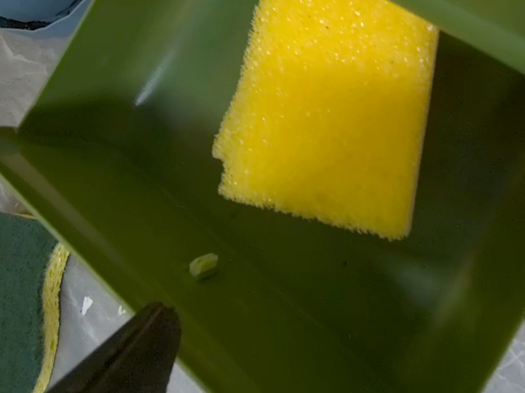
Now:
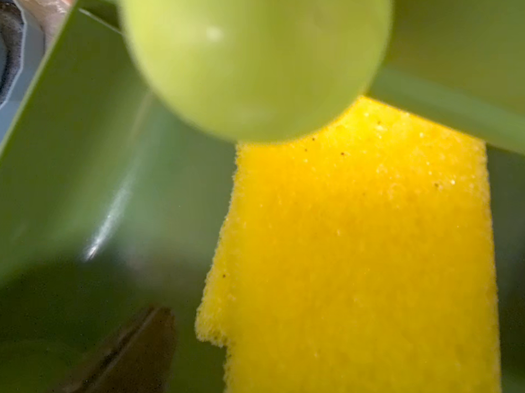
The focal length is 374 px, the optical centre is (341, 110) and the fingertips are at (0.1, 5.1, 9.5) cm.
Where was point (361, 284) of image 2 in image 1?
[324, 119]
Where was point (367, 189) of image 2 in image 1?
[340, 55]
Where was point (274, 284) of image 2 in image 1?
[268, 111]
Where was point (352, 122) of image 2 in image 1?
[338, 6]
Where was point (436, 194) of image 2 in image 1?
[389, 65]
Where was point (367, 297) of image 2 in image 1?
[326, 128]
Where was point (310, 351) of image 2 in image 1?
[282, 157]
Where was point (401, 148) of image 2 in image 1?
[370, 30]
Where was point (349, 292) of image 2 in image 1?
[314, 123]
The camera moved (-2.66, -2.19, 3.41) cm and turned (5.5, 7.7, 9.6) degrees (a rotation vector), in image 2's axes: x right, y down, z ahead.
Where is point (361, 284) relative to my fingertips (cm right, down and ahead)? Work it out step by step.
Match in image 1: (324, 119)
Lens distortion: small, but non-square pixels can throw off triangulation
Estimated depth ~ 9.4 cm
Right of the camera ~ 0.5 cm
Down from the camera ~ 4.1 cm
Offset = (right, down, depth) - fingertips = (0.5, 4.1, 9.4) - (0.1, 5.1, 9.5) = (0.4, -1.0, -0.1) cm
Between the fingers? yes
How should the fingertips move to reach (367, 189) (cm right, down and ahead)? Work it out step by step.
Match in image 1: (340, 55)
Lens distortion: small, but non-square pixels can throw off triangulation
Estimated depth ~ 10.0 cm
Right of the camera = (x - centre x) * depth / focal length = (367 - 341) * 10.0 / 374 = 0.7 cm
Down from the camera = (y - centre y) * depth / focal length = (189 - 110) * 10.0 / 374 = 2.1 cm
Offset = (right, down, depth) - fingertips = (0.7, 2.1, 10.0) - (0.1, 5.1, 9.5) = (0.6, -3.0, 0.5) cm
Between the fingers? no
